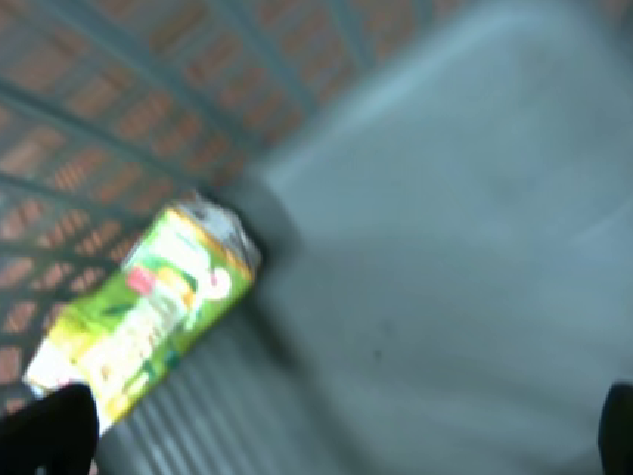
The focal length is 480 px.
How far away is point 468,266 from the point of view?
0.243 m

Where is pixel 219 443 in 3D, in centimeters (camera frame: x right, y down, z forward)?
(-5.5, 11.7, 27.4)

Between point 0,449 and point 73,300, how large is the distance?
0.224 m

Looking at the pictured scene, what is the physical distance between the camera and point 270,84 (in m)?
0.221

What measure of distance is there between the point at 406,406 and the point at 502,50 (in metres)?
0.193

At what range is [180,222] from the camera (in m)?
0.237

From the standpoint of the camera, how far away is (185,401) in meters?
0.282

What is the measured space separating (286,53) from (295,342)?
15.0 centimetres

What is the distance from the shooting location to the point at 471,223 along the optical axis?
0.245 metres

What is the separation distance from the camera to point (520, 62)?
0.244 m

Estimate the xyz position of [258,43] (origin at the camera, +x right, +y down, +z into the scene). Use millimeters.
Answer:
(-23, -79, 197)

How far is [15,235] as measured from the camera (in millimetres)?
217

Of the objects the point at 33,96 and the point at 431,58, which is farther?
the point at 431,58

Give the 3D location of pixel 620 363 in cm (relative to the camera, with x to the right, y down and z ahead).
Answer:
(14.3, 6.0, 21.7)

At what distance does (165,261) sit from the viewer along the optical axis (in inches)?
9.41

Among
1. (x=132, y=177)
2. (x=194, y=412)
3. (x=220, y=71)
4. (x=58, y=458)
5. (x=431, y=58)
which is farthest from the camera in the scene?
(x=194, y=412)

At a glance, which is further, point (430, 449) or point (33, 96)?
point (430, 449)

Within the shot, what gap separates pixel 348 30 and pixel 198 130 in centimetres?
8.2

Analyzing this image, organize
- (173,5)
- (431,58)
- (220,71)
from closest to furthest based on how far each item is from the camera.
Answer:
(173,5) → (220,71) → (431,58)

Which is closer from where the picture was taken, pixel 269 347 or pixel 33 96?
pixel 33 96

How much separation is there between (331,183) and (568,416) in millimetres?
168

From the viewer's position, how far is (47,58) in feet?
0.511

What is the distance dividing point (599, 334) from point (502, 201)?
79 mm
